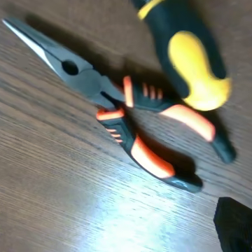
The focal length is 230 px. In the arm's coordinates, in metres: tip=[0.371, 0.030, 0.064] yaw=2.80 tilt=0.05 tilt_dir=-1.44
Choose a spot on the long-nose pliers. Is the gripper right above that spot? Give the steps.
Long-nose pliers: pixel (110, 115)
Where the gripper would land: (108, 135)
Gap right in the picture ≈ 0.002 m
Gap up in the picture ≈ 0.021 m
Picture right, in the arm's axes = (cos(yaw), sin(yaw)) = (cos(2.80), sin(2.80)) = (-0.942, 0.335)
Picture up, in the arm's axes = (-sin(yaw), cos(yaw)) = (-0.335, -0.942)
Move = gap right × picture right + gap up × picture up = 0.002 × (-0.942, 0.335) + 0.021 × (-0.335, -0.942) = (-0.009, -0.019) m
Target = tip + move = (0.371, 0.030) + (-0.009, -0.019) = (0.362, 0.011) m
Distance to move = √((-0.009)² + (-0.019)²) = 0.021 m
Lined up (within 0.02 m)? 0.021 ≥ 0.02, so no
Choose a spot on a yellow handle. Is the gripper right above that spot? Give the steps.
Yellow handle: pixel (190, 63)
Where the gripper would land: (108, 135)
Gap right in the picture ≈ 0.041 m
Gap up in the picture ≈ 0.055 m
Picture right, in the arm's axes = (cos(yaw), sin(yaw)) = (cos(2.80), sin(2.80)) = (-0.942, 0.335)
Picture up, in the arm's axes = (-sin(yaw), cos(yaw)) = (-0.335, -0.942)
Move = gap right × picture right + gap up × picture up = 0.041 × (-0.942, 0.335) + 0.055 × (-0.335, -0.942) = (-0.057, -0.038) m
Target = tip + move = (0.371, 0.030) + (-0.057, -0.038) = (0.314, -0.008) m
Distance to move = √((-0.057)² + (-0.038)²) = 0.069 m
Lined up (within 0.02 m)? 0.069 ≥ 0.02, so no
